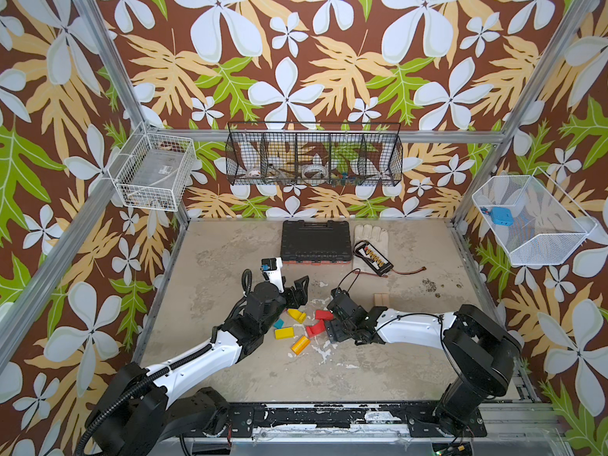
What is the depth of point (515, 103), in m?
0.88
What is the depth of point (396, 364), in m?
0.85
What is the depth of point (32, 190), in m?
0.56
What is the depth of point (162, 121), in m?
0.93
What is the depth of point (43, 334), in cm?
58.7
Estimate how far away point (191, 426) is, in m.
0.58
